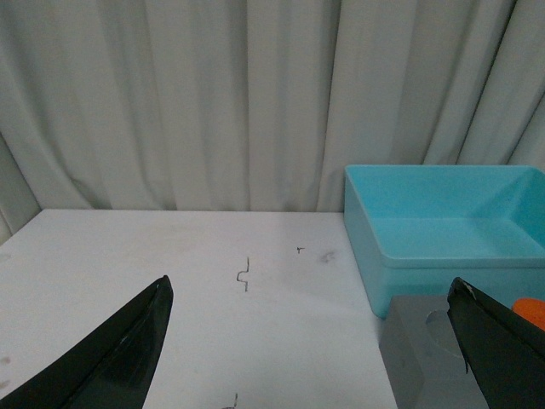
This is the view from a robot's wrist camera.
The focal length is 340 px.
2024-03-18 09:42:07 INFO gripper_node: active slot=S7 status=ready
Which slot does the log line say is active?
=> Slot S7
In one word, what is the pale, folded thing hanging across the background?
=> Curtain
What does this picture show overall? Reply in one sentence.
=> A gripper's two dark fingers reach over a white table with a few objects on its right side, in front of a pale curtain.
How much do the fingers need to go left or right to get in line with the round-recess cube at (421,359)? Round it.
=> 5 inches right
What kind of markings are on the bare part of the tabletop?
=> It has a few short, dark, jagged lines and some faint smudges.
